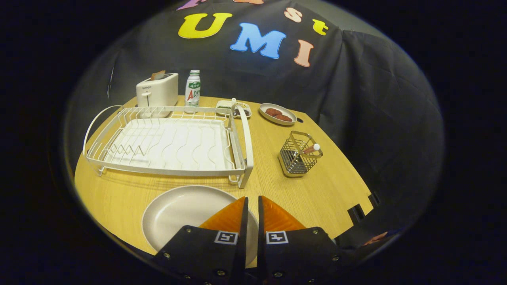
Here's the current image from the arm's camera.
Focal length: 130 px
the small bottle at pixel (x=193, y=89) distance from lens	36.1cm
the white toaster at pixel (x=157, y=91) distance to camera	27.3cm
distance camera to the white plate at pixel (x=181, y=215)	16.6cm
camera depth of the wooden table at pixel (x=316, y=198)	28.1cm
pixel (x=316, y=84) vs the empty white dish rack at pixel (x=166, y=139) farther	Pixel (x=316, y=84)
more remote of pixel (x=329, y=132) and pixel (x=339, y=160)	Pixel (x=329, y=132)
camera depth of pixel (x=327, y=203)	26.8cm
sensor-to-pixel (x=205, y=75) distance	61.6cm
